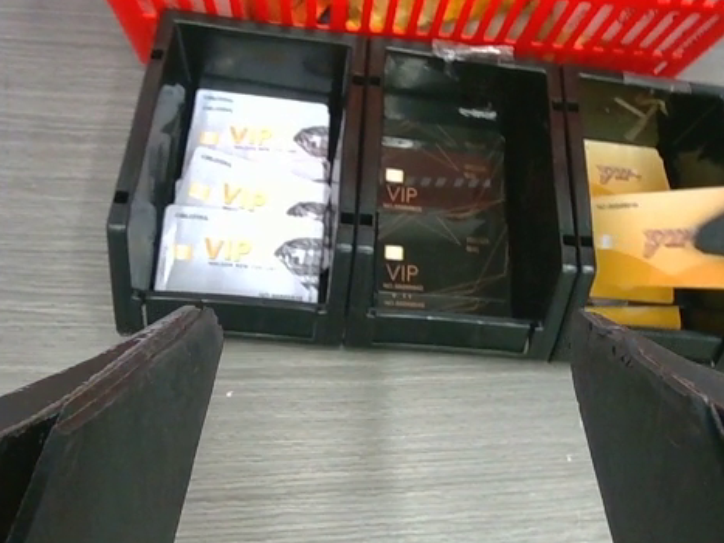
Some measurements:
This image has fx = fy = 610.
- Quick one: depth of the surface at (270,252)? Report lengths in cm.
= 36.0
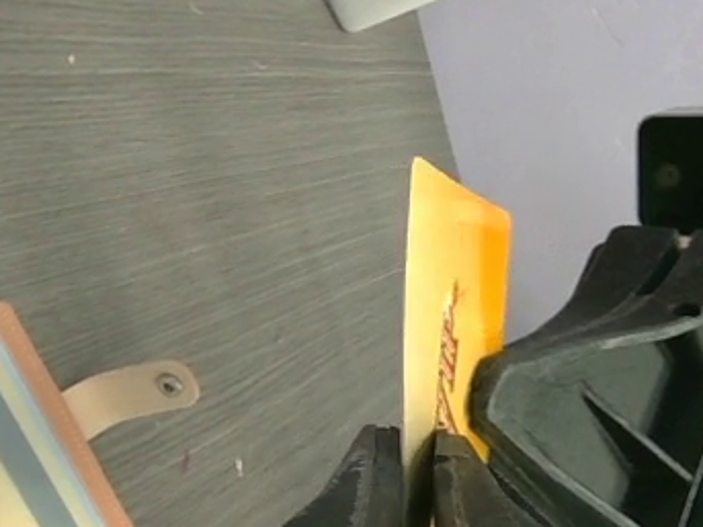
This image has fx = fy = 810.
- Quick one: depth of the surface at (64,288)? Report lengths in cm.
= 32.8
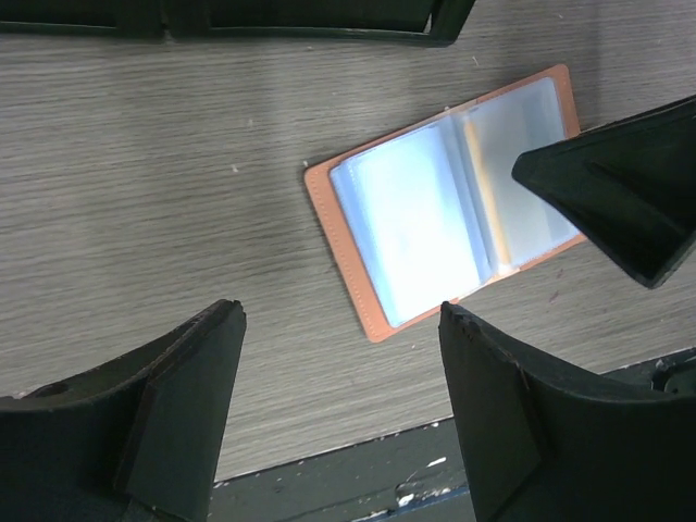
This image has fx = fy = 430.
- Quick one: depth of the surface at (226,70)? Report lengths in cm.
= 19.3
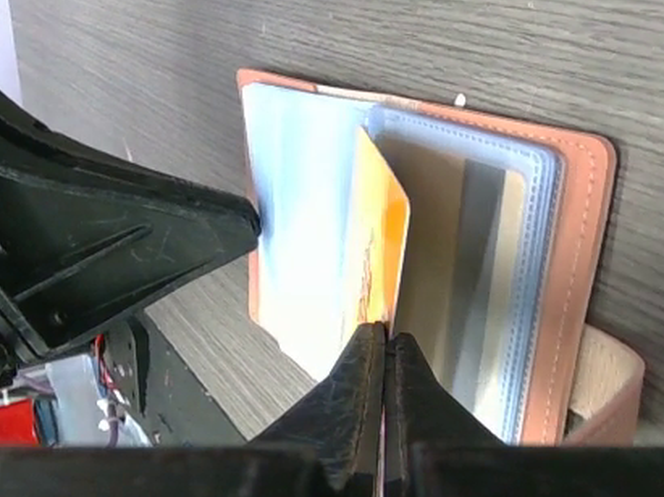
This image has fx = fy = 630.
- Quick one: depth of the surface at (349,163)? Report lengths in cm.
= 18.7
